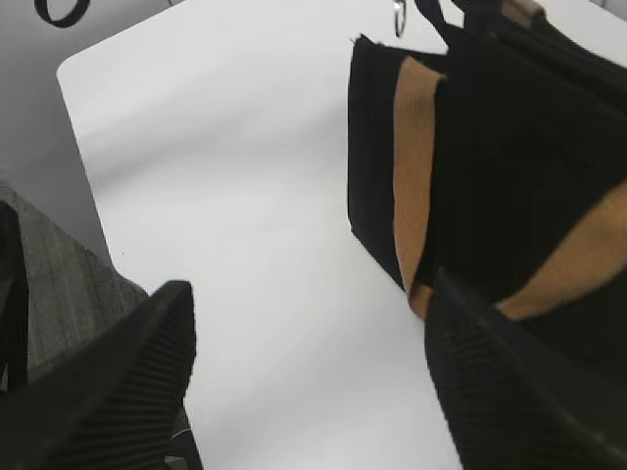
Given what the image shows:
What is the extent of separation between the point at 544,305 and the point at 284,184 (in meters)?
0.276

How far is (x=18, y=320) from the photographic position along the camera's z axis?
0.458 m

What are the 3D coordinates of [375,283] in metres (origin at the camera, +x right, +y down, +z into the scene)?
(0.050, 0.055, 0.400)

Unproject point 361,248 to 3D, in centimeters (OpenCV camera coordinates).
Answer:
(4.1, 2.7, 42.2)

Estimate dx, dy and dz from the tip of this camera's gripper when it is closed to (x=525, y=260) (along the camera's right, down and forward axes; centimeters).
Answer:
(11.7, -0.1, 14.7)

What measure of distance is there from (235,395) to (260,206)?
0.178 metres

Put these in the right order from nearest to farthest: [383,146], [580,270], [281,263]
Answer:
[580,270] → [383,146] → [281,263]

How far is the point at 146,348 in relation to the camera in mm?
89

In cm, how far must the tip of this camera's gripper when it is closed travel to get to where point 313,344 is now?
27.5

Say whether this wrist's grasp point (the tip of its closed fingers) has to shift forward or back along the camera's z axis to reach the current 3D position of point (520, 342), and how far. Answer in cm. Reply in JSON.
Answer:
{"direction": "back", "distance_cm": 3.3}

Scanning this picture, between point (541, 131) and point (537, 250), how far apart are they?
6.2 cm

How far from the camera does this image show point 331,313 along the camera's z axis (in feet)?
1.297

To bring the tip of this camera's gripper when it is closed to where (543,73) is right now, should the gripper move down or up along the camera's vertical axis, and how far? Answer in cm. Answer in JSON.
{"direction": "up", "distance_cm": 9.6}

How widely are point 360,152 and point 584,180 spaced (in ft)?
0.518

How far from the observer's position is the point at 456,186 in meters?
0.300

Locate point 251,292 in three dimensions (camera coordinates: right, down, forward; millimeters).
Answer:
(-57, 66, 424)

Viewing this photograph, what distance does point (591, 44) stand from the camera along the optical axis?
1.600 feet

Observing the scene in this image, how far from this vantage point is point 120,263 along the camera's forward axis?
0.477 metres

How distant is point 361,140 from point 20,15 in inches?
23.70

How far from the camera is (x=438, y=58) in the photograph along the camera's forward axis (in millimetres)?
282

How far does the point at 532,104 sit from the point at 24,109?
77.3 cm

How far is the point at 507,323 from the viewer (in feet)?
0.313

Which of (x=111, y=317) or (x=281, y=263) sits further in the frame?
(x=111, y=317)

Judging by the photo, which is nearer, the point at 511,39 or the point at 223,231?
the point at 511,39

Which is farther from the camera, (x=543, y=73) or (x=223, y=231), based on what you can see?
(x=223, y=231)

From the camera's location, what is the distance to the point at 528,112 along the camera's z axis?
24.6 centimetres

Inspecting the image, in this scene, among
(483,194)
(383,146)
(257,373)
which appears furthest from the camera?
(257,373)
